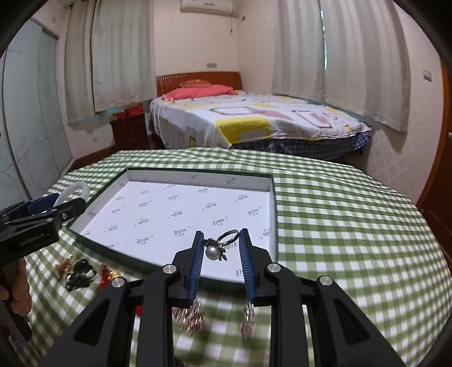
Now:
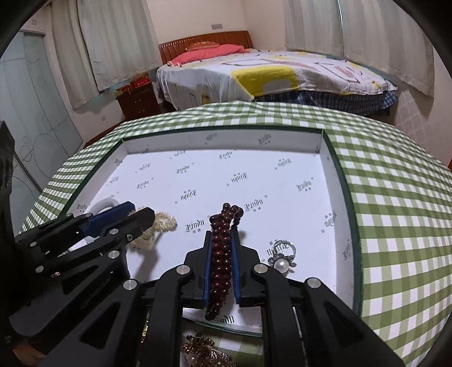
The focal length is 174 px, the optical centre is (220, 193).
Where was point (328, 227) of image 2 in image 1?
[265, 236]
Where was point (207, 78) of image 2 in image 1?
[195, 122]
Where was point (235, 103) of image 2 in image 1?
[215, 149]
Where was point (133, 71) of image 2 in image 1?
[129, 98]
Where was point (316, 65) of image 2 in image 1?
[292, 113]
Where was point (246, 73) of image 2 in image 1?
[228, 124]
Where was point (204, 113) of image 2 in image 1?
[190, 155]
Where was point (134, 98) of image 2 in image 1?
[126, 125]
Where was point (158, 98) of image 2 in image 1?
[148, 129]
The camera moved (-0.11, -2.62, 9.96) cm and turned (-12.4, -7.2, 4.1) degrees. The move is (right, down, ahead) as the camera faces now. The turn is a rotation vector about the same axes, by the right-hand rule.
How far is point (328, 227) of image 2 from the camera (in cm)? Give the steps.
Same point in image 1: (265, 236)
Lens distortion: too large to triangulate
Depth by eye ≈ 13.1 cm
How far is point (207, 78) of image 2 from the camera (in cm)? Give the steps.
Same point in image 1: (195, 122)
Lens distortion: too large to triangulate
Depth by eye ≈ 50.3 cm
